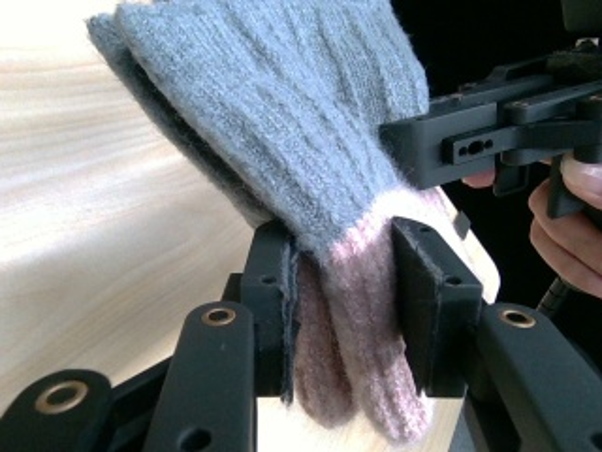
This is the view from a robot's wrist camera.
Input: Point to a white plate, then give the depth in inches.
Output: Can't see any white plate.
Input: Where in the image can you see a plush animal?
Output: Not in this picture.
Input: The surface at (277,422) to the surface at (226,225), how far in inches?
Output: 4.7 inches.
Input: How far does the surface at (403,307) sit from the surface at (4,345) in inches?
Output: 6.3 inches.
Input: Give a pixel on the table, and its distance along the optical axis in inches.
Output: (29,234), 7.3 inches
